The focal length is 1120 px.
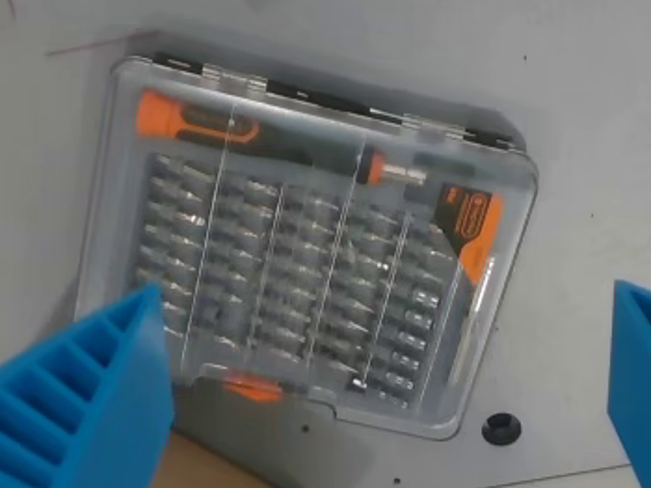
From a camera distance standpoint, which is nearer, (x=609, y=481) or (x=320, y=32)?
(x=320, y=32)

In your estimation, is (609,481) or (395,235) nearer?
(395,235)

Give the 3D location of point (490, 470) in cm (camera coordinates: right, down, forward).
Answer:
(7.7, 10.5, 51.6)

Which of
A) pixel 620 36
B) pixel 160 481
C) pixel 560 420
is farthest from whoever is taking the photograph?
pixel 560 420

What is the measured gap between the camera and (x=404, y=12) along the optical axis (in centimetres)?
44.1

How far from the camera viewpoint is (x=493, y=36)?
443 mm

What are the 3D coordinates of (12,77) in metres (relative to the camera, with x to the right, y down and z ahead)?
(-0.124, -0.065, 0.459)

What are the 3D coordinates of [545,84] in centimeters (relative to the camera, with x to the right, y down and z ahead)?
(8.8, -6.3, 44.9)

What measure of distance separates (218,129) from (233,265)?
2.27 inches

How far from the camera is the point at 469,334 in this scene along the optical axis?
46.5cm

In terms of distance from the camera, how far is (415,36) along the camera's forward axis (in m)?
0.444

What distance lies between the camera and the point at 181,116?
1.446 feet

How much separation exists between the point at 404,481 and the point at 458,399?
6.7cm

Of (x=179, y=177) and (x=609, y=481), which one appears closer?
(x=179, y=177)

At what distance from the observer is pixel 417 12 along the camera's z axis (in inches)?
17.36

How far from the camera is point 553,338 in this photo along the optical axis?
1.610 feet

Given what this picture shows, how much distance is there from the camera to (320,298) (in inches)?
18.30

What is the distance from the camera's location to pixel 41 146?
46.9cm

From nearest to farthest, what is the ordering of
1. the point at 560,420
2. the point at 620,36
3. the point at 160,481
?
the point at 620,36, the point at 160,481, the point at 560,420

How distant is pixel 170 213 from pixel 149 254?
21 millimetres

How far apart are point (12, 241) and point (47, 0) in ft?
0.338

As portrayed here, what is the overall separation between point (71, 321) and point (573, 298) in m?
0.219

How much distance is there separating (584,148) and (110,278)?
0.203m
